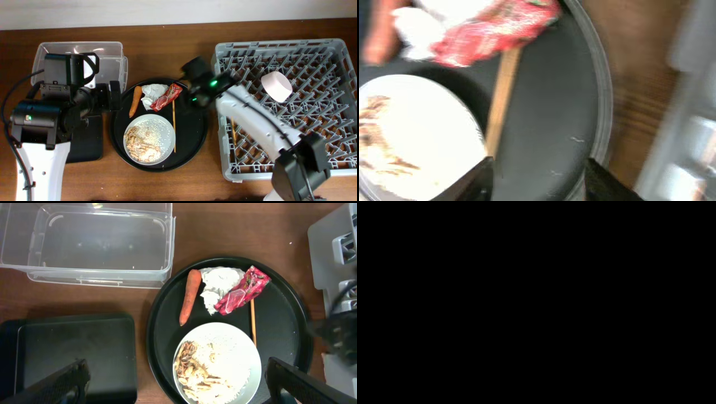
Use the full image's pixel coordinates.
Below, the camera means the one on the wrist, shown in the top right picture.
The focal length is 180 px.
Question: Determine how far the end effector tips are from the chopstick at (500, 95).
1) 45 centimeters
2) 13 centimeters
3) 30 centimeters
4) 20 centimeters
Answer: 2)

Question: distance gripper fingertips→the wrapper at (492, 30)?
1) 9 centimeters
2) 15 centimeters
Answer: 2)

